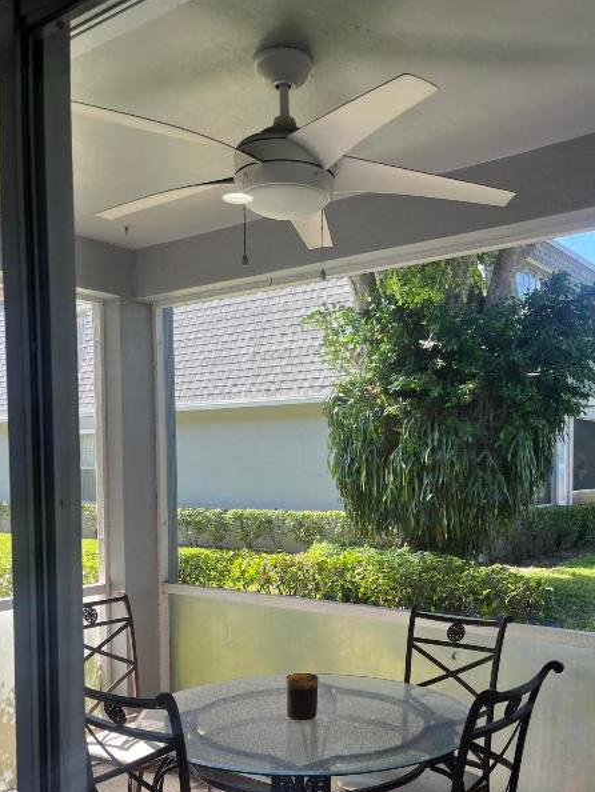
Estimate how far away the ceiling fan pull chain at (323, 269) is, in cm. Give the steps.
Opposite edges: (322, 212), (322, 282)
Real size ≈ 20.0 cm
Size in the image = 282 - 212 = 70 px
Focal length ≈ 770 px
Distance from the camera = focal length * real size / size in the image = 770 * 20.0 / 70 = 220.0 cm
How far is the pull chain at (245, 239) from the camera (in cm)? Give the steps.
Opposite edges: (245, 205), (245, 266)
Real size ≈ 17.6 cm
Size in the image = 266 - 205 = 61 px
Distance from the camera = focal length * real size / size in the image = 770 * 17.6 / 61 = 222.2 cm
